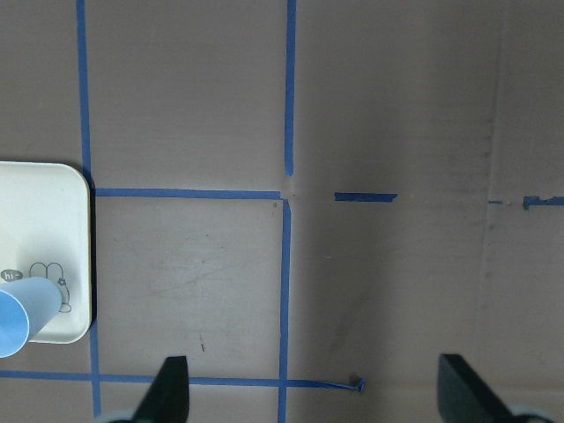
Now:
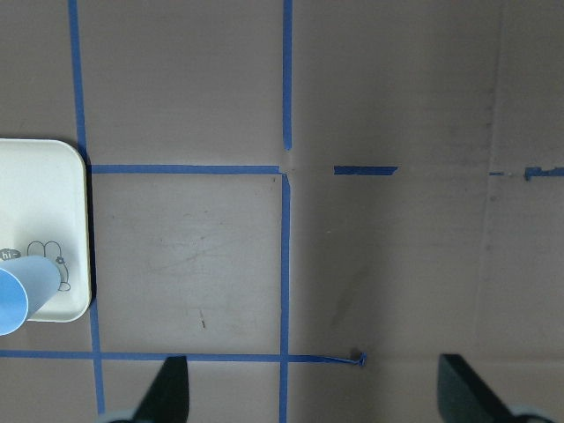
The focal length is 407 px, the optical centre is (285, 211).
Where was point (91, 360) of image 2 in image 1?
[89, 382]
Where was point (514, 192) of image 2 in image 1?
[512, 220]
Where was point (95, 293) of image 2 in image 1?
[96, 314]
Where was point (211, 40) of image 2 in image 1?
[215, 68]
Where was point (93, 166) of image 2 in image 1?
[97, 190]
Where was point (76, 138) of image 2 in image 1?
[81, 162]
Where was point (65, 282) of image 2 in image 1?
[66, 303]
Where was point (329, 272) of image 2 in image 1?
[328, 297]
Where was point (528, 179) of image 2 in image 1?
[526, 208]
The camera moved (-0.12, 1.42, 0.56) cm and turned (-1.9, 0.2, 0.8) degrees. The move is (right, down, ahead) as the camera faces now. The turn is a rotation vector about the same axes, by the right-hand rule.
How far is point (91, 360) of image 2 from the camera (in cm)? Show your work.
In image 1: (89, 382)
Lens distortion: small
With the camera's turn undone = (89, 382) rotated by (1.9, -0.2, -0.8) degrees = (92, 369)
Shift in y = 369 - 360 = 9 px, too small to triangulate
Depth ≈ 52.6 cm
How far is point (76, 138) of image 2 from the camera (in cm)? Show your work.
In image 1: (81, 162)
Lens distortion: small
With the camera's turn undone = (81, 162) rotated by (1.9, -0.2, -0.8) degrees = (78, 151)
Shift in y = 151 - 138 = 13 px
Pixels from centre = 151 - 211 = -60 px
Depth = (focal length × move down - pixels from centre × move ahead) / shift = (407 × 1.42 - (-60) × 0.56) / 13 = (577.94 - (-33.6)) / 13 = 611.54 / 13 = 47.0 cm
